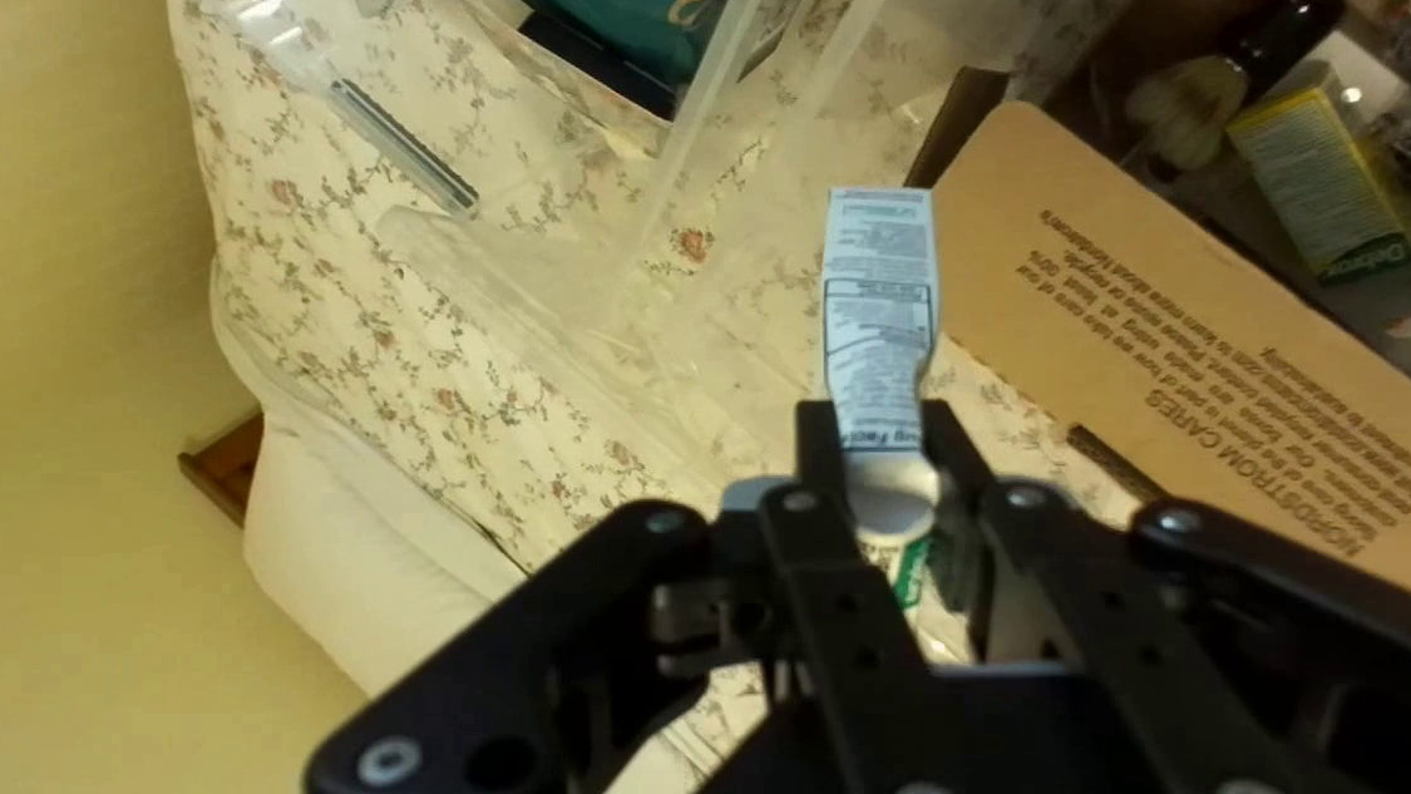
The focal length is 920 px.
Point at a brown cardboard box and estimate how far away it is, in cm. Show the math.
Location: (1124, 319)
Opposite edges: (1161, 486), (1296, 299)
Span in the image = √((1296 − 1161)² + (486 − 299)²) = 231 px
Physical span ≈ 9.5 cm
Distance from the camera = focal length × physical span / span in the image = 920 × 9.5 / 231 = 37.8 cm
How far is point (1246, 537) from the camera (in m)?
0.117
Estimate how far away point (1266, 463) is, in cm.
38.7
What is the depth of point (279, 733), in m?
1.655
